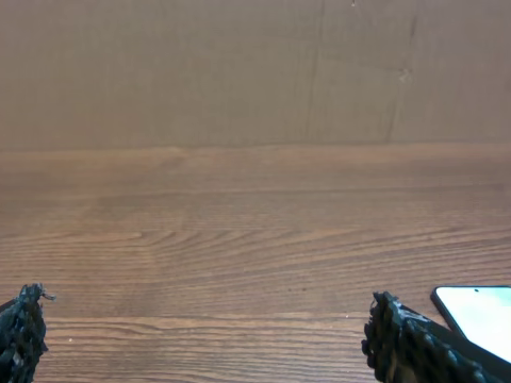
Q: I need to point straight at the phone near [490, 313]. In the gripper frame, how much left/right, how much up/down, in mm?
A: Move the gripper 235mm to the right and 146mm down.
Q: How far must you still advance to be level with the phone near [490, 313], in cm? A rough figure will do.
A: 14cm along the approach axis.
